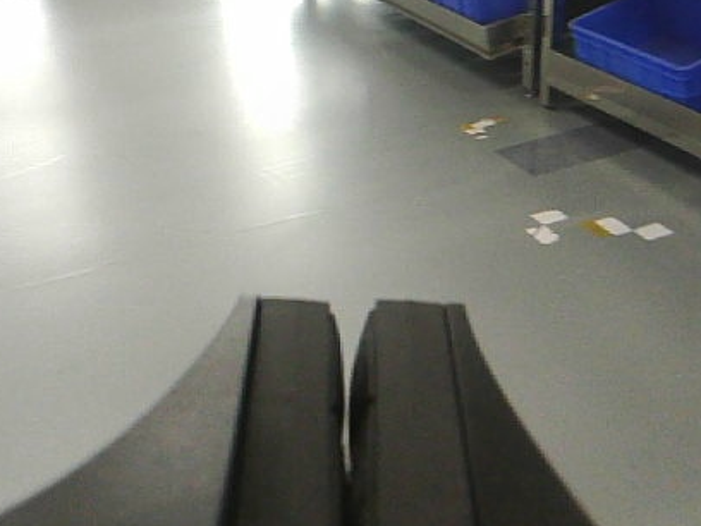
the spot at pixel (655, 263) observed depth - 171 centimeters
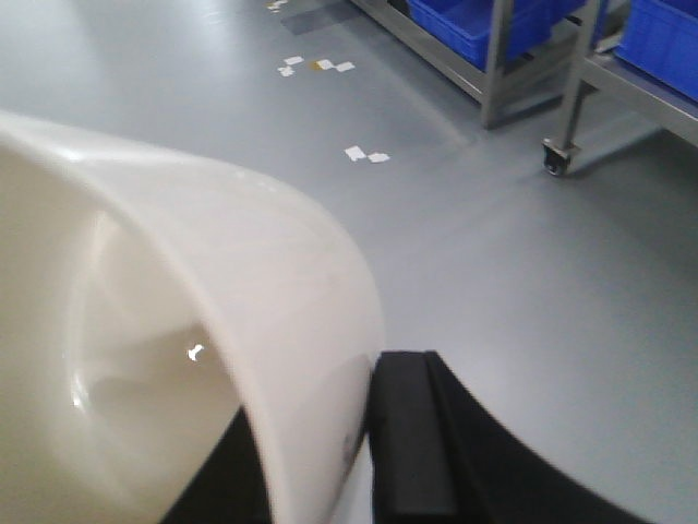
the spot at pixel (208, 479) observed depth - 8 centimeters
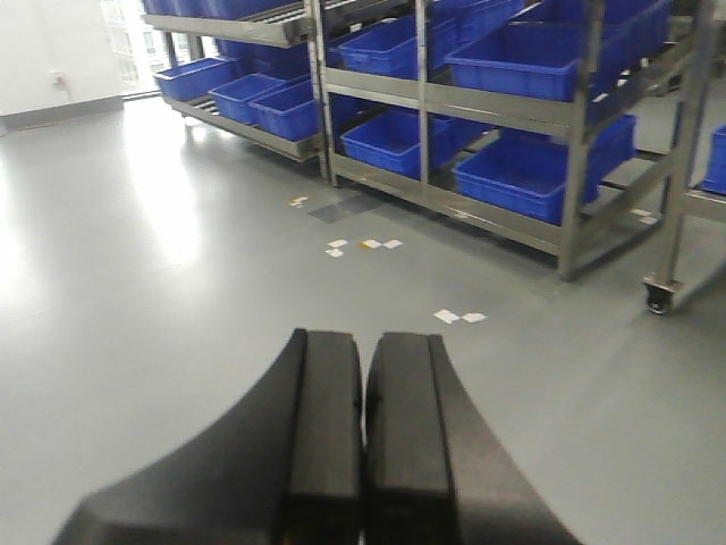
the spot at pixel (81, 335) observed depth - 171 centimeters
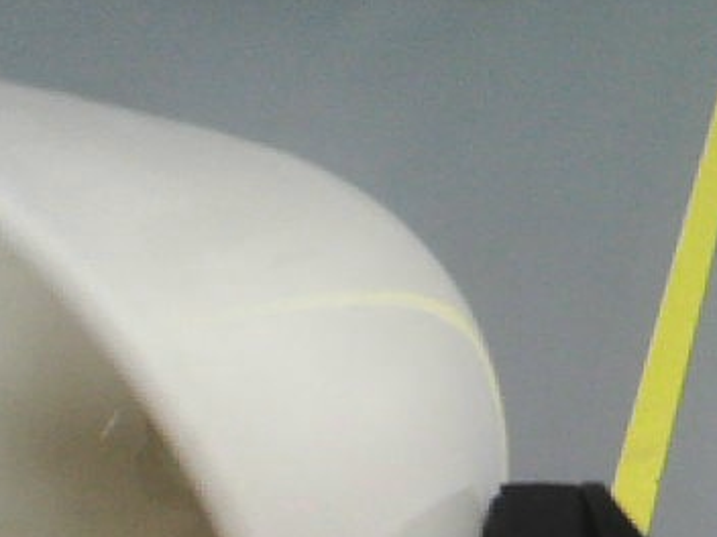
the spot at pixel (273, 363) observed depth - 9 centimeters
